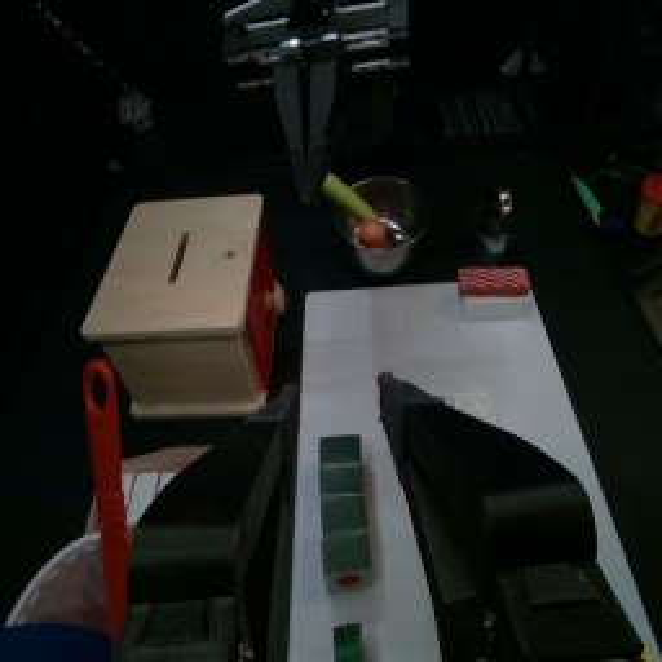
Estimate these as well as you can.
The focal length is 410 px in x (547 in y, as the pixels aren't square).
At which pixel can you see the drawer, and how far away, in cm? column 182, row 301, 36.6 cm
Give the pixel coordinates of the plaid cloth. No plaid cloth in view.
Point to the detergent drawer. Not visible.
